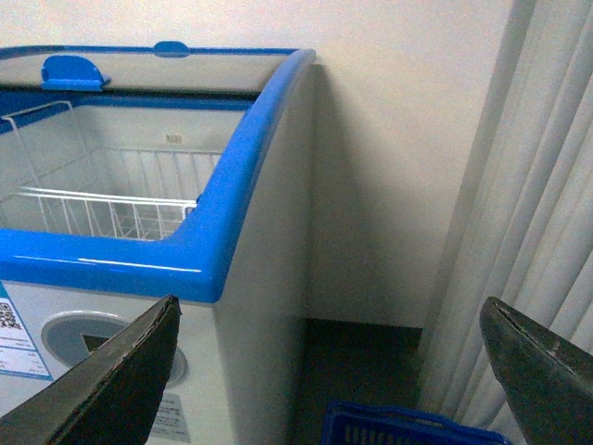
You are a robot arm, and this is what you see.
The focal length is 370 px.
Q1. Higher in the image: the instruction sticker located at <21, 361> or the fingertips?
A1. the fingertips

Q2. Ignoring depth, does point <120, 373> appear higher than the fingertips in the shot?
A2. no

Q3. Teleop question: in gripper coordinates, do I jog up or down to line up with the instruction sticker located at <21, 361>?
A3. down

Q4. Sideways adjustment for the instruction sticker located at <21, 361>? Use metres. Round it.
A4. left: 0.23 metres

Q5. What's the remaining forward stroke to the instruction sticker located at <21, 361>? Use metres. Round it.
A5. 0.12 metres

